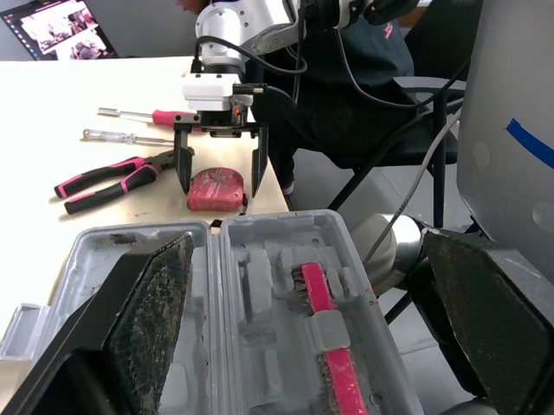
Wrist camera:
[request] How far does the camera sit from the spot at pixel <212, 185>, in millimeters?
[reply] 355 mm
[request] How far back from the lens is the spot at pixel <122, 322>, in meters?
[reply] 0.060 m
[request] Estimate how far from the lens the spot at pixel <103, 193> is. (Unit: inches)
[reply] 13.5 in
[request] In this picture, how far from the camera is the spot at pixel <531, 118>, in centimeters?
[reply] 20.1 cm
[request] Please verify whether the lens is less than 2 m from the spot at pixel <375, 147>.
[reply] Yep
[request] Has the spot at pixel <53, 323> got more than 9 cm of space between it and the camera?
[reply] Yep
